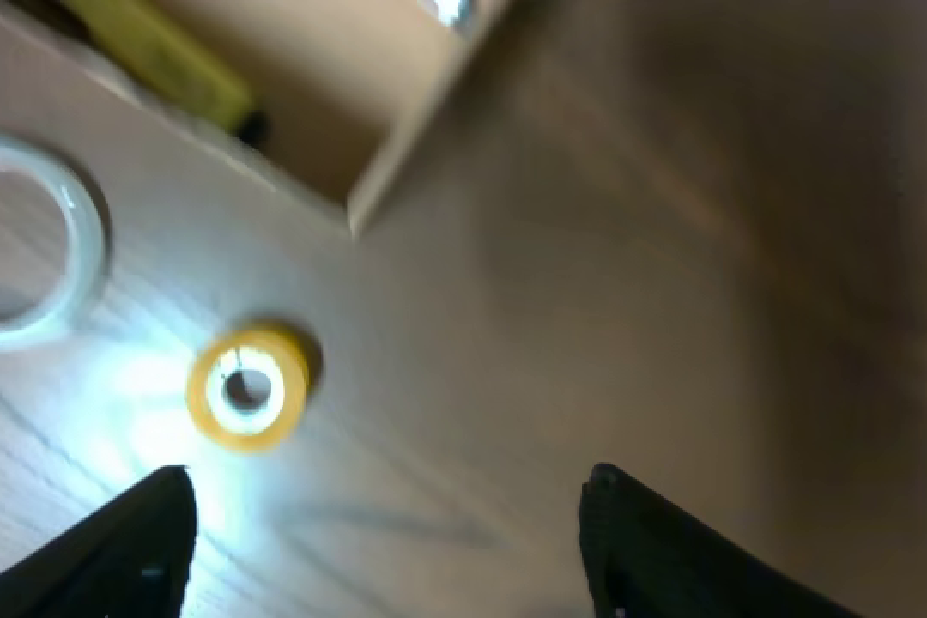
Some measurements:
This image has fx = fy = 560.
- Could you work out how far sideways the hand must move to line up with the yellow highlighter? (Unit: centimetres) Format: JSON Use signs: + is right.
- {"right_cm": -10}
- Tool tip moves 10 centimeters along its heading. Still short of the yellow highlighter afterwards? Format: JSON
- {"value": true}
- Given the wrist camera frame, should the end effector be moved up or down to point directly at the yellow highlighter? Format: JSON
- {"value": "up"}
